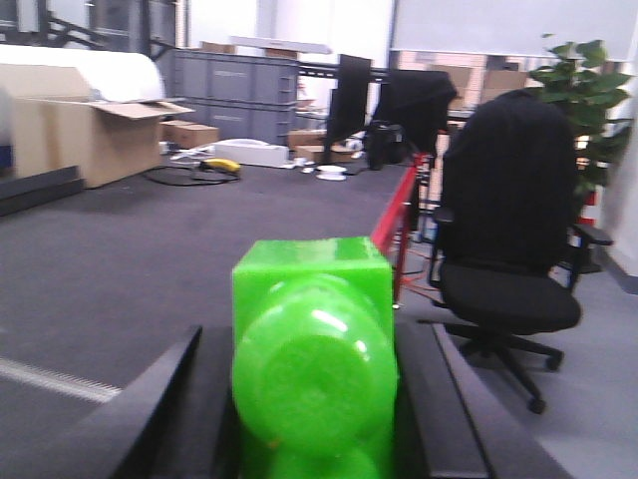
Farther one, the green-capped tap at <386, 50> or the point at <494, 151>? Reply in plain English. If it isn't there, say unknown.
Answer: unknown
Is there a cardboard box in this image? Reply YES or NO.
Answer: YES.
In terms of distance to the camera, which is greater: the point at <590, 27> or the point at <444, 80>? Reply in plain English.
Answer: The point at <590, 27> is the farther one.
